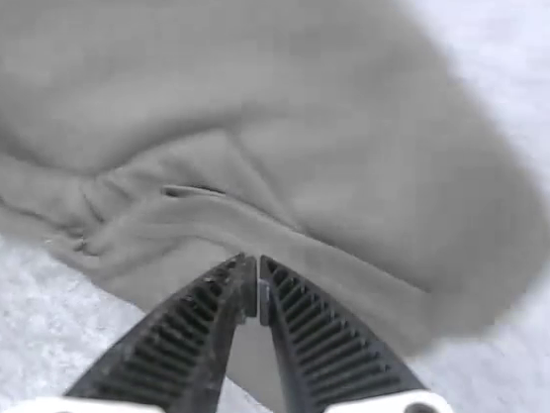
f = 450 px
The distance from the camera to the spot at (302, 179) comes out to 16.3 cm.
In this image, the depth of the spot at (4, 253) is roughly 16.4 cm.
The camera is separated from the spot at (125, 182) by 15.6 cm.
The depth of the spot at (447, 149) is 16.6 cm.
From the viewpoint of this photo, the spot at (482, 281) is 18.4 cm away.
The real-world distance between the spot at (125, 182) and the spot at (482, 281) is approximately 14.5 cm.
